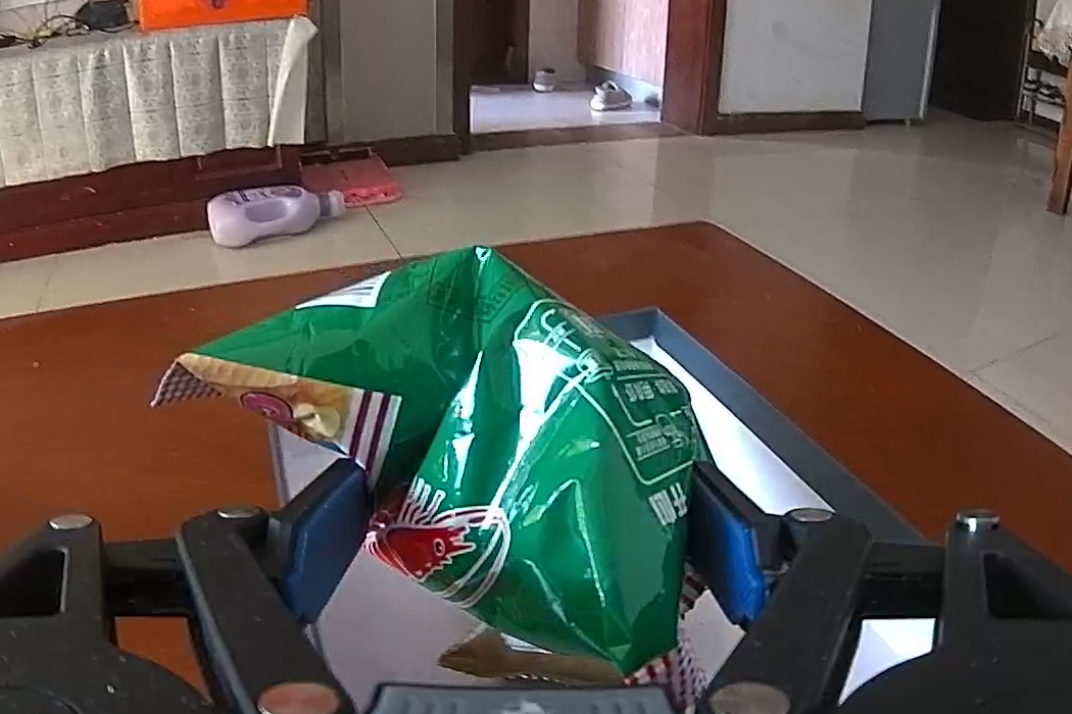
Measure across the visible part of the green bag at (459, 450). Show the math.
Actual span ≈ 5.2 cm
Edges: (385, 560), (563, 301)
Apparent span = √((563 − 385)² + (560 − 301)²) = 314 px
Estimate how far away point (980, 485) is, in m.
0.288
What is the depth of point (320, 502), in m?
0.113
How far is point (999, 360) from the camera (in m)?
1.322
